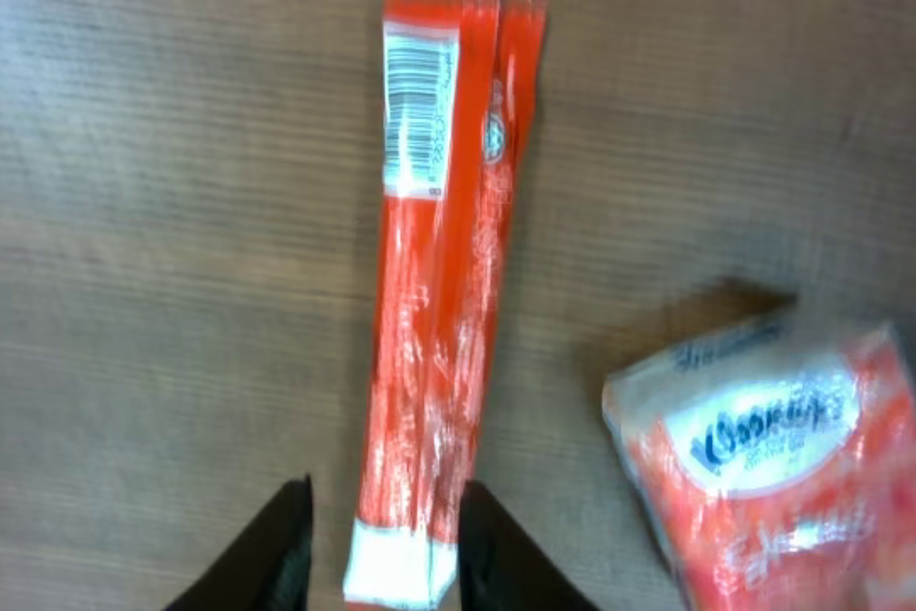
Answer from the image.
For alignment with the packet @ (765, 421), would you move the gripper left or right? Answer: My answer: right.
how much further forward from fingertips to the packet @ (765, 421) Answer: Roughly 0.024 m.
